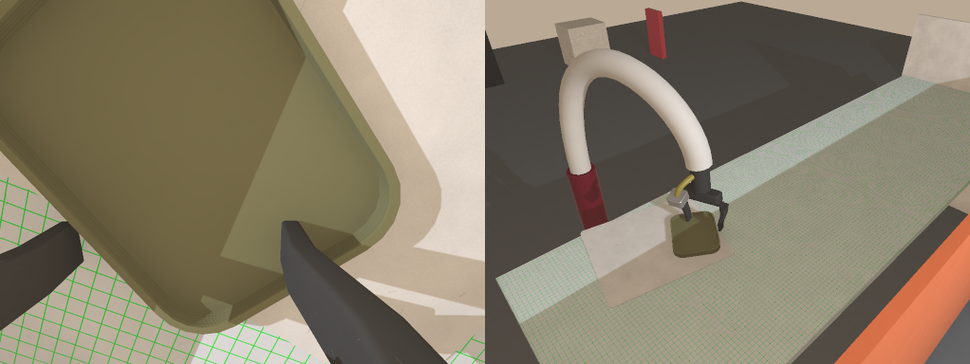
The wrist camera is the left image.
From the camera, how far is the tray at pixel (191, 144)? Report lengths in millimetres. 113 millimetres or so.
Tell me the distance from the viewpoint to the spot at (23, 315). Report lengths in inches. Close to 5.7 inches.
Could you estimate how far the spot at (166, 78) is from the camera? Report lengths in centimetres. Close to 10.6 centimetres.
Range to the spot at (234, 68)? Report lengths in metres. About 0.104 metres.
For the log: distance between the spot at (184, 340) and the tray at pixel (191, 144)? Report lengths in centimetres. I get 10.6 centimetres.
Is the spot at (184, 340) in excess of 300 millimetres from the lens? No.
